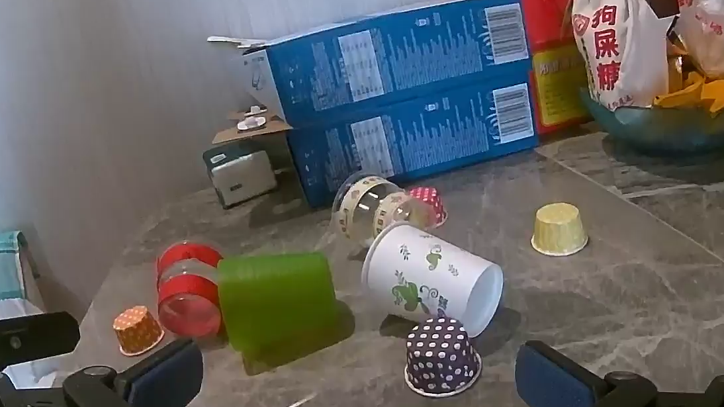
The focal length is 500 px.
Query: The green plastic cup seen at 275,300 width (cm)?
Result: 8.1 centimeters
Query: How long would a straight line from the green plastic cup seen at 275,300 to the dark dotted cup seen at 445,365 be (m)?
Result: 0.128 meters
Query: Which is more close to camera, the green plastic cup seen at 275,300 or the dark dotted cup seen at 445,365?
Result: The dark dotted cup
